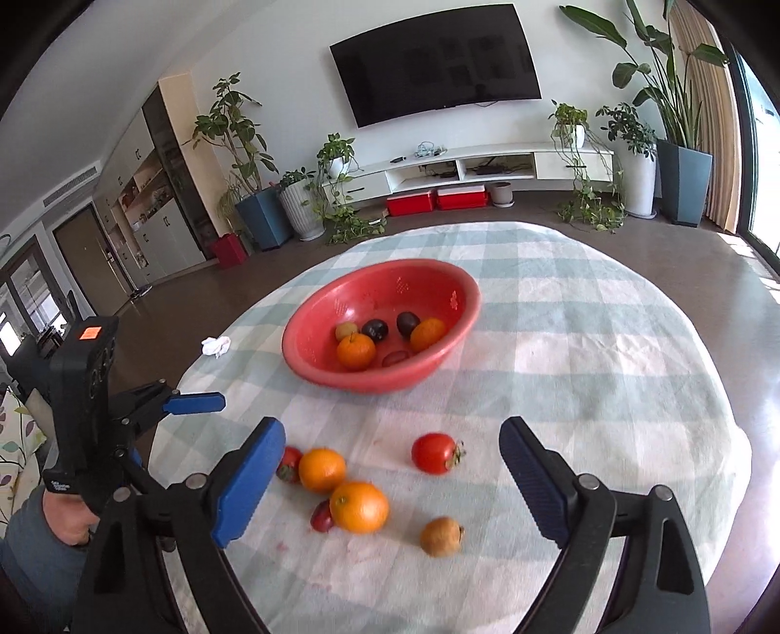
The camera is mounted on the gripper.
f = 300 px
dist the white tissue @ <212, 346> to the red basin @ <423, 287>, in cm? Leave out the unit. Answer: 32.4
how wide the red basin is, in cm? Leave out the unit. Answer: 18.1
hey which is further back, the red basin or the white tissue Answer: white tissue
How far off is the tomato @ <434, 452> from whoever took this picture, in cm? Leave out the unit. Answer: 19.1
